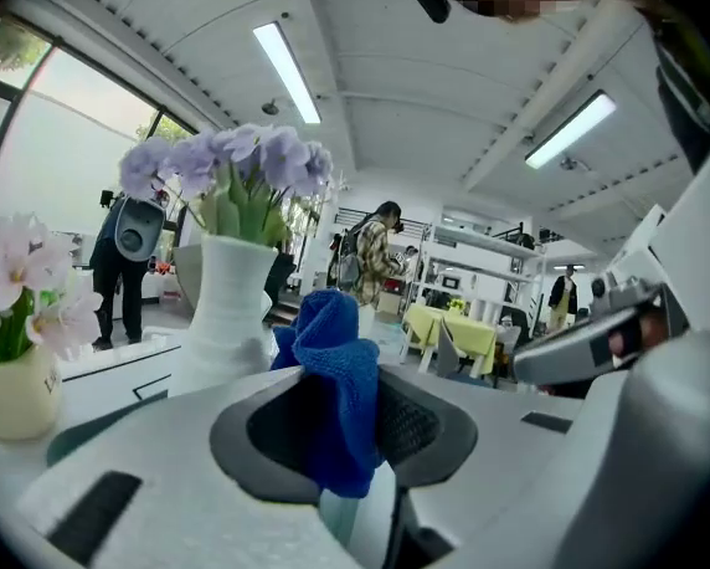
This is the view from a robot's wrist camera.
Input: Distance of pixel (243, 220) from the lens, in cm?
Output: It's 10.8 centimeters away.
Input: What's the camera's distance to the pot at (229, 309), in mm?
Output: The pot at (229, 309) sits about 119 millimeters away.
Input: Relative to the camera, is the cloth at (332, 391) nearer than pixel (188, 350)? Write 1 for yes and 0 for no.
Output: 1
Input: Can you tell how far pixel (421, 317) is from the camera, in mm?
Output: 1824 millimeters.
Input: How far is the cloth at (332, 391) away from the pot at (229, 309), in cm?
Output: Roughly 9.4 centimeters.
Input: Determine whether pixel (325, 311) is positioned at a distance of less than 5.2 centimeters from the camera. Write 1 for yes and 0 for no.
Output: 0
